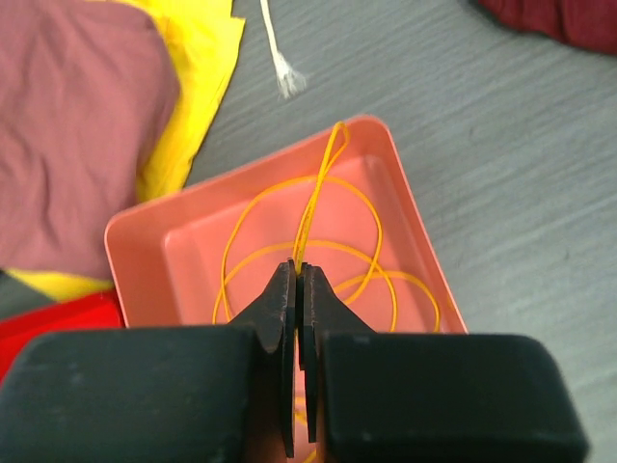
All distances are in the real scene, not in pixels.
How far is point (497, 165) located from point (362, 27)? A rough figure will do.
It comes to 139 mm.
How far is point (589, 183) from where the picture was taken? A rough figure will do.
I'd estimate 232 mm.
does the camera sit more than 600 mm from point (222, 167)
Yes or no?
No.
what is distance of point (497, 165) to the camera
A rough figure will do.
Close to 245 mm.
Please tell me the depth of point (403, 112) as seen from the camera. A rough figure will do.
Approximately 262 mm.
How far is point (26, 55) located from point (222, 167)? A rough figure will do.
I'd say 131 mm.
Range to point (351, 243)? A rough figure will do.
Its depth is about 257 mm.
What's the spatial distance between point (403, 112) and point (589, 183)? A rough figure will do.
Roughly 125 mm in a straight line.
